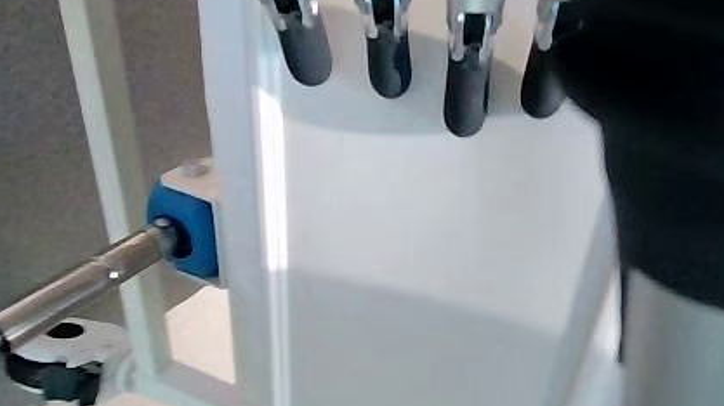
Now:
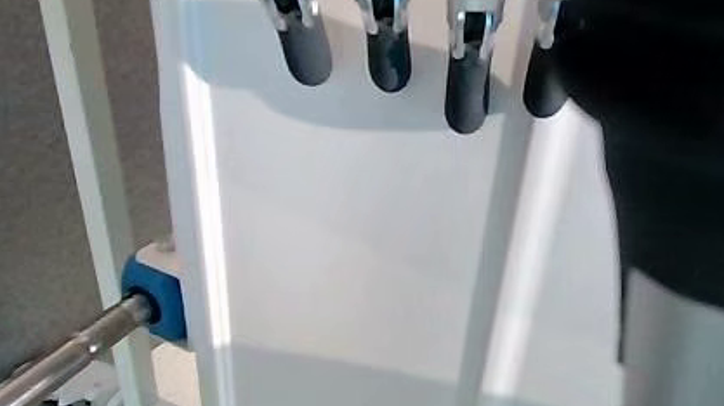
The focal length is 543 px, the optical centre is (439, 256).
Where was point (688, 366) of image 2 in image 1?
on the gripper
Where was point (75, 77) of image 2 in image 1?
[83, 7]
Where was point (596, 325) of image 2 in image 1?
hidden
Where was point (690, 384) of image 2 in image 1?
on the gripper
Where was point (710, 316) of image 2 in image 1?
on the gripper
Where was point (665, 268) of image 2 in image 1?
on the gripper
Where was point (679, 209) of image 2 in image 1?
on the gripper
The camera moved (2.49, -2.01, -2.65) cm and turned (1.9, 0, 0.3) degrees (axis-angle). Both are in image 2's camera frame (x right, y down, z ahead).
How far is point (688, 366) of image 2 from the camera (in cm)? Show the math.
Match in image 1: it moves with the camera, so can't triangulate
Depth ≈ 6.2 cm
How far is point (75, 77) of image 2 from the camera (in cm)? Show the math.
Match in image 1: (83, 7)
Lens distortion: small
Corrected for the turn = (83, 7) rotated by (-1.9, 0, -0.3) degrees = (87, 30)
Disparity in y = 30 − 77 = -47 px
Pixels from centre = 30 − 256 = -226 px
Depth = (focal length × move down − pixels from centre × move ahead) / disparity = (543 × (-2.01) − (-226) × (-2.65)) / (-47) = (-1091.43 − 598.9) / (-47) = -1690.33 / (-47) = 36.0 cm
